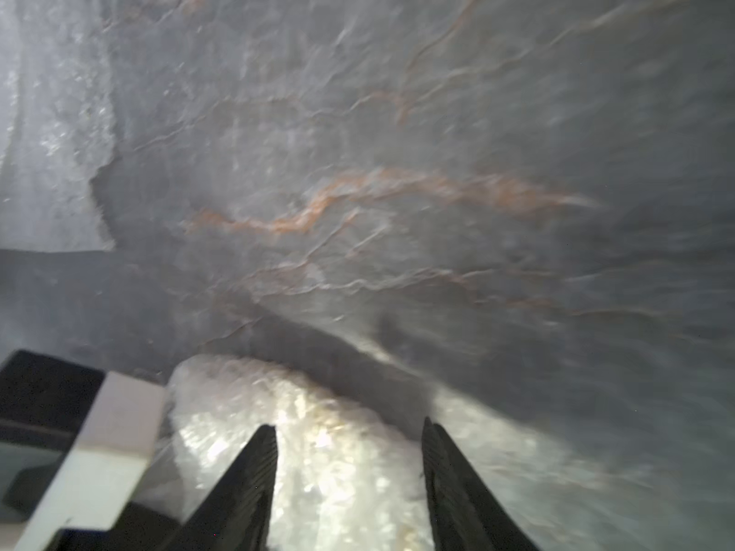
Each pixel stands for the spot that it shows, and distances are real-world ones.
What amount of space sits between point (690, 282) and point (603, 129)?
4.8 cm

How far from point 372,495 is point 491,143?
13.0 centimetres

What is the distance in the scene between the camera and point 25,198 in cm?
18.7

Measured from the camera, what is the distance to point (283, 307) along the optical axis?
140 millimetres

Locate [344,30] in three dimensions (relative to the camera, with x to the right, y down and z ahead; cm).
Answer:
(-0.9, -8.7, 11.5)

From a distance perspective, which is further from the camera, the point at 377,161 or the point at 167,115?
the point at 167,115

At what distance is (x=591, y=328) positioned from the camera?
105 mm

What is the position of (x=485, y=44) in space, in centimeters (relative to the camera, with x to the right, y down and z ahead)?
(3.8, -7.0, 10.3)

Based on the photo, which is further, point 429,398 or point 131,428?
point 429,398

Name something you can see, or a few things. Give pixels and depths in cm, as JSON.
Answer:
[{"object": "wrap", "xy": [349, 428], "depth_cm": 12.6}]

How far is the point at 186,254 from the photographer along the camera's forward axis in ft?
0.51

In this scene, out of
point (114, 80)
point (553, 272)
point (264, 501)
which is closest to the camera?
point (264, 501)

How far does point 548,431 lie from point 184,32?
217mm

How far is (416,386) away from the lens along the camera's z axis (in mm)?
125

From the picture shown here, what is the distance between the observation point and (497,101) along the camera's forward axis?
104 millimetres

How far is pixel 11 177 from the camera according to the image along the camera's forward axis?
18.9 cm

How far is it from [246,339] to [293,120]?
98mm

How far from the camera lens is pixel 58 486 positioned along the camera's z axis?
71 millimetres
